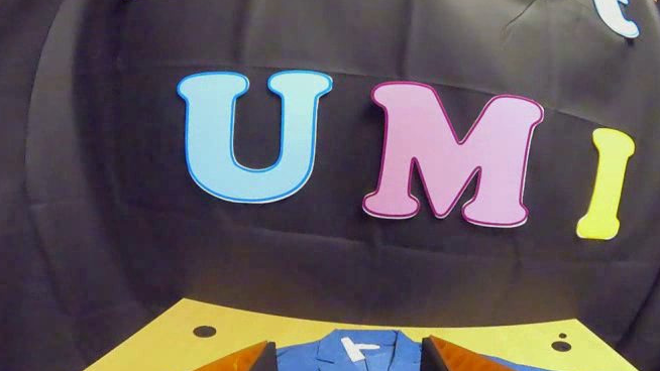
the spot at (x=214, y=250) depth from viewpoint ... 25.4 in
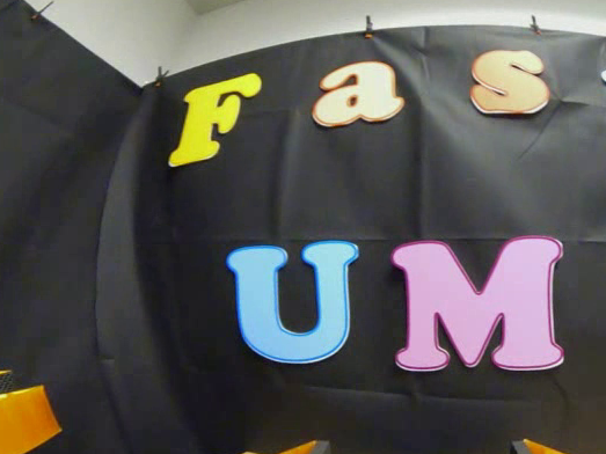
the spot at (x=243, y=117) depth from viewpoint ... 39.8 in
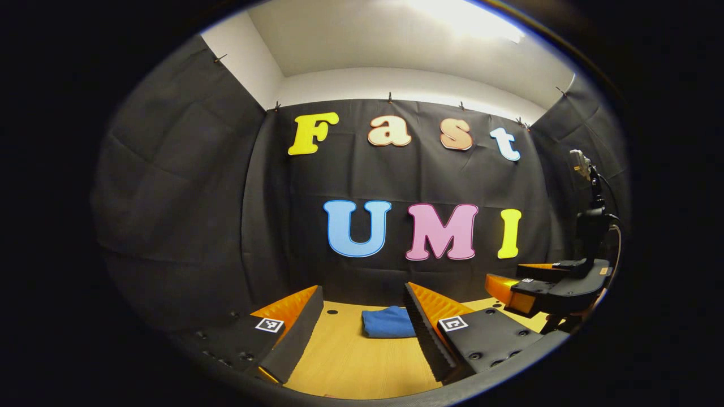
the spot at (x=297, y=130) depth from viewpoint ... 34.2 in
